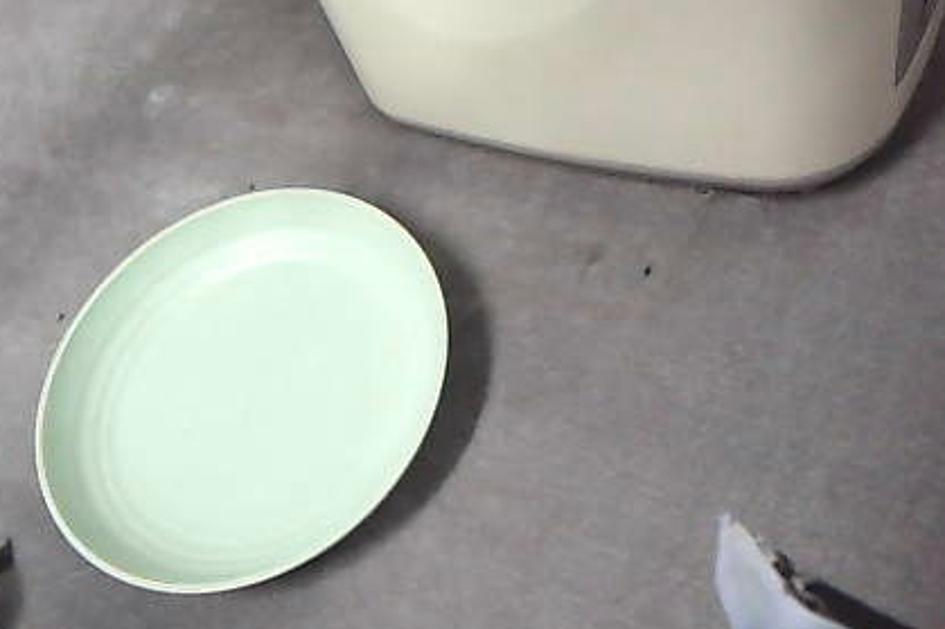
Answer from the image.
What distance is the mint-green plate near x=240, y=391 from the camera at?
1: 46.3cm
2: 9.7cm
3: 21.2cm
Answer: 1
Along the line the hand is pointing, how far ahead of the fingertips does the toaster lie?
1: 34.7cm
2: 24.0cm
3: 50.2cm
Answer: 2
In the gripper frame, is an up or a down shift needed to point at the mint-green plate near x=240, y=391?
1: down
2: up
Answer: 1
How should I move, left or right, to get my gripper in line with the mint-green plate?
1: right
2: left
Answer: 2
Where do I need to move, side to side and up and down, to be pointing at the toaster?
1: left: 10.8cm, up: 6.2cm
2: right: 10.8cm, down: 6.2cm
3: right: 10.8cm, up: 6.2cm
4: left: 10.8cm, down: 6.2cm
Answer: 3
